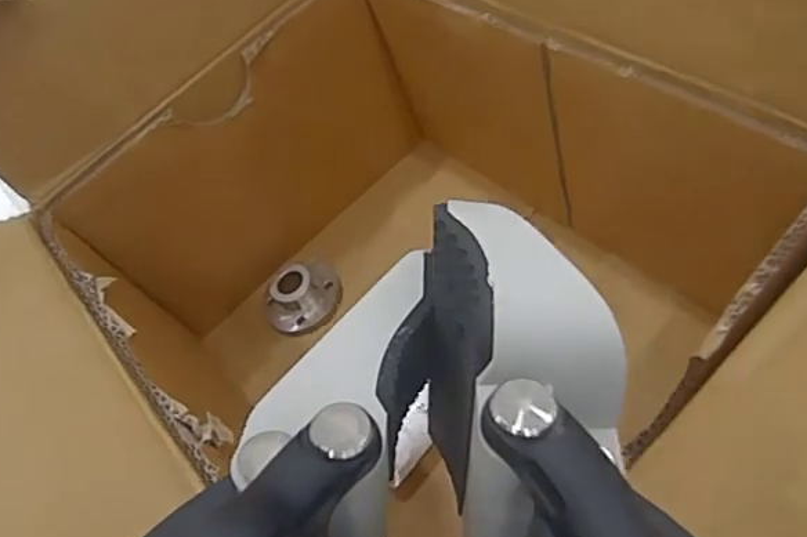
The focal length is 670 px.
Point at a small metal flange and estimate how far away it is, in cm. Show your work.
Pixel: (303, 301)
Edges: (267, 299), (340, 299)
Span in pixels = 340 − 267 = 73 px
Actual span ≈ 4.7 cm
Depth = focal length × actual span / span in pixels = 670 × 4.7 / 73 = 43.1 cm
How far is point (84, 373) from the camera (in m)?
0.255
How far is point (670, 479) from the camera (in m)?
0.174
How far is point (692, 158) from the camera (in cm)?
28.5
